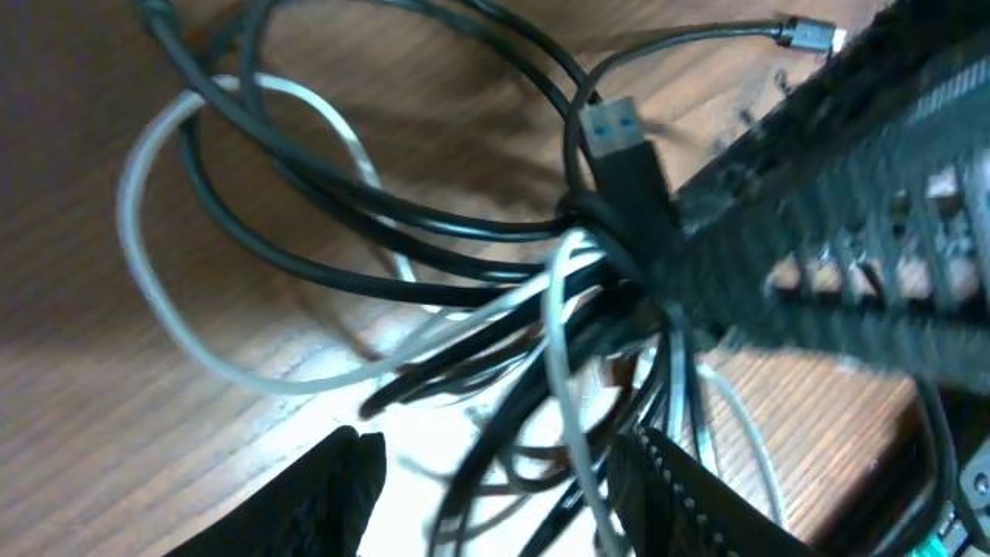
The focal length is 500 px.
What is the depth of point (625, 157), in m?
0.105
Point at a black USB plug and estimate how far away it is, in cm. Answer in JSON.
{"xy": [617, 130], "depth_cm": 10.7}
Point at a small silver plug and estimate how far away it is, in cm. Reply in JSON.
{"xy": [805, 36], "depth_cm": 21.4}
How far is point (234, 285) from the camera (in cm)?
15.0
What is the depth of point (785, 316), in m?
0.077
